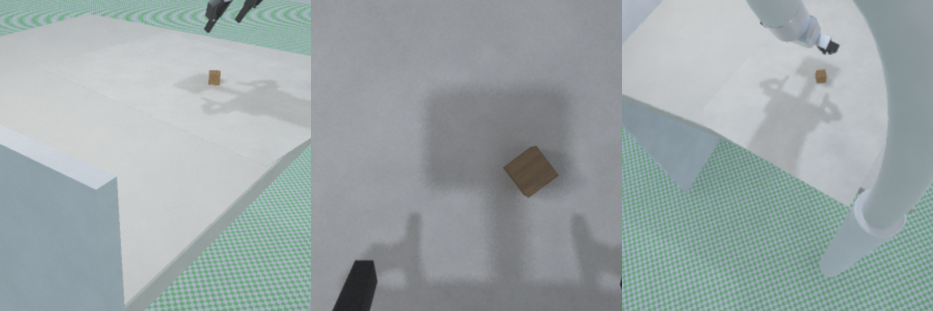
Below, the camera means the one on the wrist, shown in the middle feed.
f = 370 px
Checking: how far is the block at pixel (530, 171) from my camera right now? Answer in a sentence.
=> Measured from the camera, the block at pixel (530, 171) is 0.213 meters away.
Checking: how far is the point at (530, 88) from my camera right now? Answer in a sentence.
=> Measured from the camera, the point at (530, 88) is 0.236 meters away.
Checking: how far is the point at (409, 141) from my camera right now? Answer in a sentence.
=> Measured from the camera, the point at (409, 141) is 0.235 meters away.
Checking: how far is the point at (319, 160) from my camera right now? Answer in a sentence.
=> Measured from the camera, the point at (319, 160) is 0.235 meters away.
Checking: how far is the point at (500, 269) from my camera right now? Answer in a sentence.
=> Measured from the camera, the point at (500, 269) is 0.233 meters away.
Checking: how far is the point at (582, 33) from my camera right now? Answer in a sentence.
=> Measured from the camera, the point at (582, 33) is 0.237 meters away.
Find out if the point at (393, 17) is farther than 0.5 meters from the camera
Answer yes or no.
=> no
